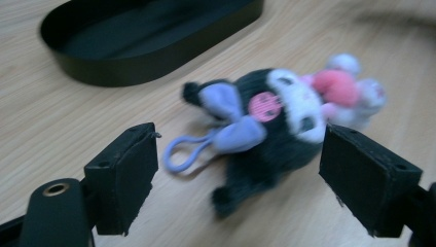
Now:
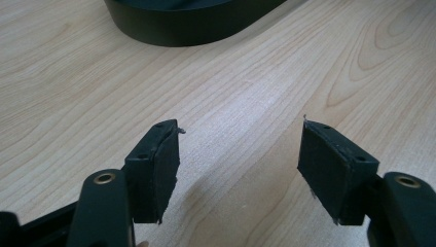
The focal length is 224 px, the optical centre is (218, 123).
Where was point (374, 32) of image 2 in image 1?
hidden
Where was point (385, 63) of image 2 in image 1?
hidden
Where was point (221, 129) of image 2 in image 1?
hidden
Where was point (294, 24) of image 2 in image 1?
[215, 66]
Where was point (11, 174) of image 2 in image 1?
out of view
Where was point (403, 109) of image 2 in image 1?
hidden
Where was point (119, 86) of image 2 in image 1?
[55, 123]
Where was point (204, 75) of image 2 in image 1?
[133, 111]
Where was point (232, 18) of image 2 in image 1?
[160, 63]
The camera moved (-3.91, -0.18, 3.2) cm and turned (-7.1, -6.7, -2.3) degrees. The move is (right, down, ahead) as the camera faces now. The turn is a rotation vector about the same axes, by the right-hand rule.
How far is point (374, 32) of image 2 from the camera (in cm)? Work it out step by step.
Match in image 1: hidden, so can't triangulate
Depth ~ 18.1 cm
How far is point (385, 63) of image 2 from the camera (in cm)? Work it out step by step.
Match in image 1: hidden, so can't triangulate
Depth ~ 16.2 cm
